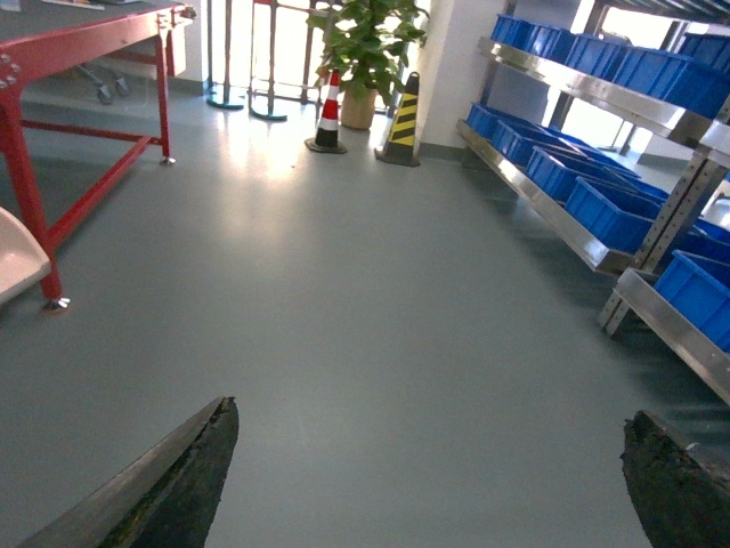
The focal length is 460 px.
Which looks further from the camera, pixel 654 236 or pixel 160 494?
pixel 654 236

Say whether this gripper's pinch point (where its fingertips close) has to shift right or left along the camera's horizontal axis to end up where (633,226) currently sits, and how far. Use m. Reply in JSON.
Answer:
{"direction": "right", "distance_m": 1.037}

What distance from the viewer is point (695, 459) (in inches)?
3.08

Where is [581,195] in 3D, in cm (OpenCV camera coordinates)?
(91.7, -38.9, 204.3)

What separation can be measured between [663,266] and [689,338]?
1.377 feet

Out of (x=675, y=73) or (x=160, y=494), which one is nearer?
(x=160, y=494)

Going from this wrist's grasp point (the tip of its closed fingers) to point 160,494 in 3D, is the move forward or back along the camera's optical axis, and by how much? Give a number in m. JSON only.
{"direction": "back", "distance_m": 0.031}

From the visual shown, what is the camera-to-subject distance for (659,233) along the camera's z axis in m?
1.746

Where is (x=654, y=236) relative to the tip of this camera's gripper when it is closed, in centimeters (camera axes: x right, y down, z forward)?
(106.6, -20.1, 166.6)

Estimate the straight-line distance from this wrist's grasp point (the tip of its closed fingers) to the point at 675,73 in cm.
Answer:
196.3

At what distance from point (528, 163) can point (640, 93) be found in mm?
884

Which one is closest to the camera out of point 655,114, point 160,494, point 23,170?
point 160,494

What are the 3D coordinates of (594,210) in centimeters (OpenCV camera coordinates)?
(93.3, -30.8, 194.9)

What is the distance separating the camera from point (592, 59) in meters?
2.032

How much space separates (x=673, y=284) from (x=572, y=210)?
2.124 feet

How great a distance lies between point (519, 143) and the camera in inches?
100.81

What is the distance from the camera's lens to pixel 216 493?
8.9cm

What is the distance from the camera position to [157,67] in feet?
7.576

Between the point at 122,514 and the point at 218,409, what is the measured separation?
0.027m

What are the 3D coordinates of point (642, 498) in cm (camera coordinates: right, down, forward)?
(5.1, 4.1, 8.8)

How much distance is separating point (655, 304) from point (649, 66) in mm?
888

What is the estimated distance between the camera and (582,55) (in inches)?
82.53

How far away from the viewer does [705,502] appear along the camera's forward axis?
7.3 centimetres

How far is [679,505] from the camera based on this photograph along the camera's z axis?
0.259 feet

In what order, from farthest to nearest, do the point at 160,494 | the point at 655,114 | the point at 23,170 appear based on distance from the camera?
1. the point at 655,114
2. the point at 23,170
3. the point at 160,494
